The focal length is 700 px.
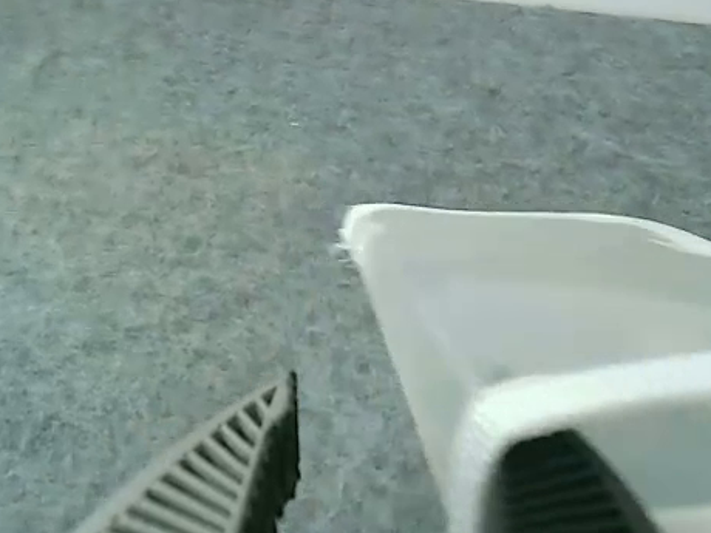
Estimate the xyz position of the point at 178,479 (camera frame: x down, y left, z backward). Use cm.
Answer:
(3.1, 2.5, -10.0)

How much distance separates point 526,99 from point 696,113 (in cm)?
9.3

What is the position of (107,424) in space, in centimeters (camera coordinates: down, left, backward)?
(5.9, 9.2, -26.1)

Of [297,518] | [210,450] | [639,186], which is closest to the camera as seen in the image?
[210,450]

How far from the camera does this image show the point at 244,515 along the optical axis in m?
0.09

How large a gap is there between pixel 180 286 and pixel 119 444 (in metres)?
0.07

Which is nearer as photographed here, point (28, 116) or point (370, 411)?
point (370, 411)

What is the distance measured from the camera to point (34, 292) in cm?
30.4

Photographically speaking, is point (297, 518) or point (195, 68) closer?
point (297, 518)

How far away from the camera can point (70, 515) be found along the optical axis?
0.786 feet

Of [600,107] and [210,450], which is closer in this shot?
[210,450]

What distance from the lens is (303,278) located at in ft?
0.98

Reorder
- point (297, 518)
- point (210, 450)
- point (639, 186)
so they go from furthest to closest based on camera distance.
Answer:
1. point (639, 186)
2. point (297, 518)
3. point (210, 450)

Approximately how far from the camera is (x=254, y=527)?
97 millimetres

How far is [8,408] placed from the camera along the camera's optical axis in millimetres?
268

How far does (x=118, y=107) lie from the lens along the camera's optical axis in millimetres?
389

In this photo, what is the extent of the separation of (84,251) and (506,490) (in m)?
0.27

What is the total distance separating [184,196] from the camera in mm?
340

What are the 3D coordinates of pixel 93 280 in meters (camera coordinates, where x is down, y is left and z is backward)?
(0.006, 0.114, -0.307)

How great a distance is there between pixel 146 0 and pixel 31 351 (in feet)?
0.86

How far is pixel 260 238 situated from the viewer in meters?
0.32

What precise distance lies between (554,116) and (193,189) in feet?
0.65

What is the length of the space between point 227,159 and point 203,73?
0.08m
